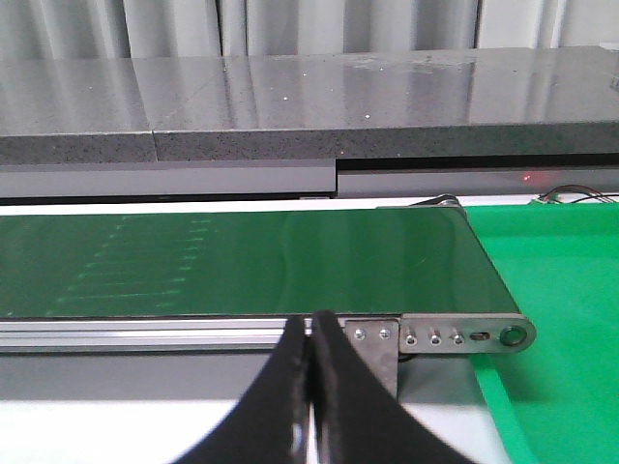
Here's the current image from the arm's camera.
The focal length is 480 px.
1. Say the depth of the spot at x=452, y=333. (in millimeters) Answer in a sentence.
It's roughly 292 mm from the lens.
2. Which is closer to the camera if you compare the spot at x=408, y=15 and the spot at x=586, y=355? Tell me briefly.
Looks like the spot at x=586, y=355.
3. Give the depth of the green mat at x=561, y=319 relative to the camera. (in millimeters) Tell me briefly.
Maybe 384 mm.
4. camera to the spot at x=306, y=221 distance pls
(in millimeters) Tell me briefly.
Estimated at 408 mm.
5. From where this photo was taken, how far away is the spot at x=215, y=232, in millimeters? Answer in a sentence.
I'd estimate 396 mm.
